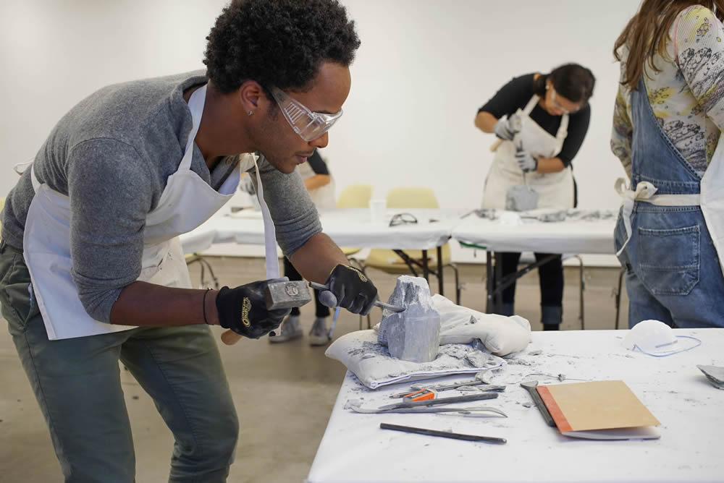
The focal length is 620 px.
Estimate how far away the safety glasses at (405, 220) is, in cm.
325.6
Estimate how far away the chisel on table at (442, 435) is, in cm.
106.6
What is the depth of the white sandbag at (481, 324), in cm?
145.3
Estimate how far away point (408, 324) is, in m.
1.374
